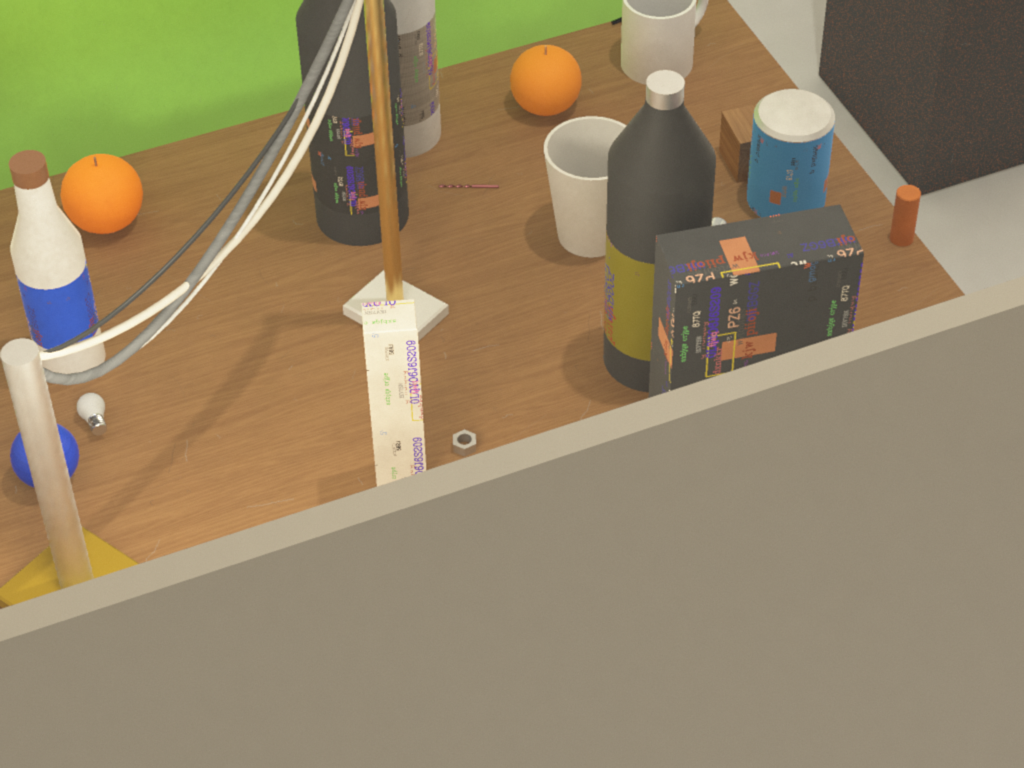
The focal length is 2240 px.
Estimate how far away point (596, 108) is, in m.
2.22
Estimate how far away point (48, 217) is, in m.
1.86
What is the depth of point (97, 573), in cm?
180.9
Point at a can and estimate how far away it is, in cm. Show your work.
Pixel: (790, 153)
Opposite edges: (750, 151), (830, 157)
Span in the image = √((830 − 750)² + (157 − 151)²) = 80 px
Physical span ≈ 7.3 cm
Depth = focal length × physical span / span in the image = 2240 × 7.3 / 80 = 204.4 cm
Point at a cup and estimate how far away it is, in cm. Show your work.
Pixel: (581, 181)
Opposite edges: (566, 249), (587, 117)
Span in the image = √((587 − 566)² + (249 − 117)²) = 134 px
Physical span ≈ 12.3 cm
Depth = focal length × physical span / span in the image = 2240 × 12.3 / 134 = 205.6 cm
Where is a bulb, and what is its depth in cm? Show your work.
Pixel: (93, 412)
Opposite edges: (89, 393), (93, 433)
Span in the image = √((93 − 89)² + (433 − 393)²) = 40 px
Physical span ≈ 3.6 cm
Depth = focal length × physical span / span in the image = 2240 × 3.6 / 40 = 201.6 cm
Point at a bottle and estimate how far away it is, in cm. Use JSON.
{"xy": [51, 268], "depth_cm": 187.6}
